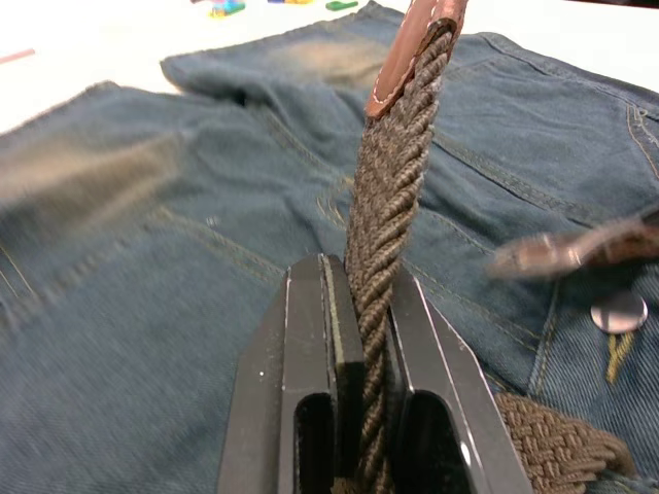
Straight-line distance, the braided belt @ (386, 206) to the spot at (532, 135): 26.4 cm.
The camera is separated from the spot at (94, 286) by 20.9 cm.
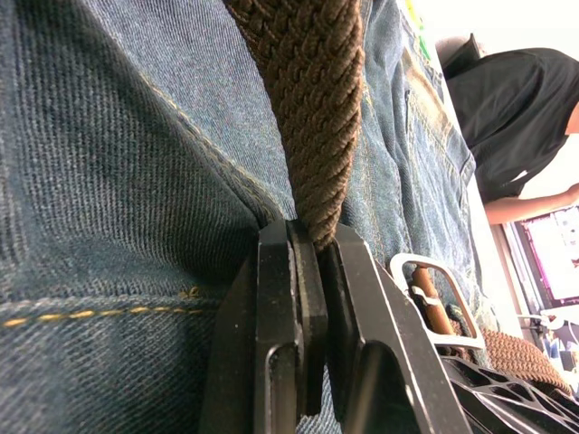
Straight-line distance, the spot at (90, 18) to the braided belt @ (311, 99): 5.0 cm.
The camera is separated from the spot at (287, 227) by 8.5 cm.
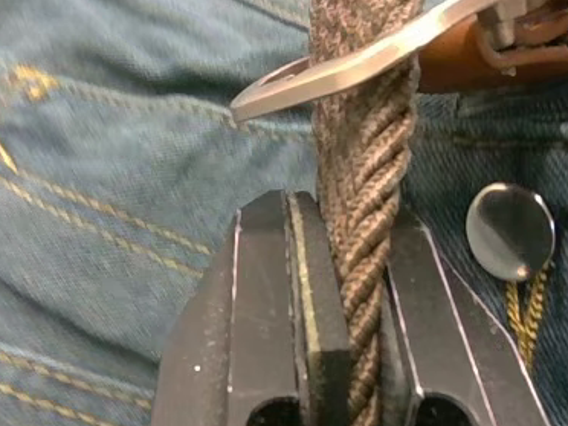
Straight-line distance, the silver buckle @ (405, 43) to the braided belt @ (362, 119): 1.0 cm.
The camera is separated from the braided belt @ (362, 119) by 7.1 cm.
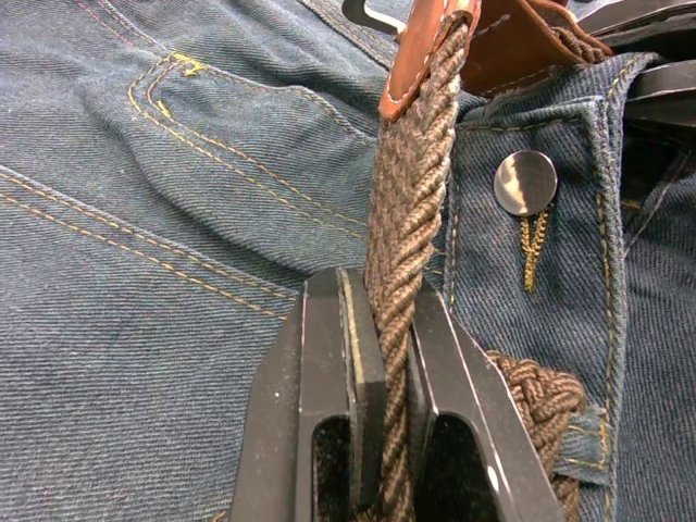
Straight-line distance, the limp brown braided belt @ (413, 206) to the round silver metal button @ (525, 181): 4.9 cm.
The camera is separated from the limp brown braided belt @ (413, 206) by 6.8 cm.
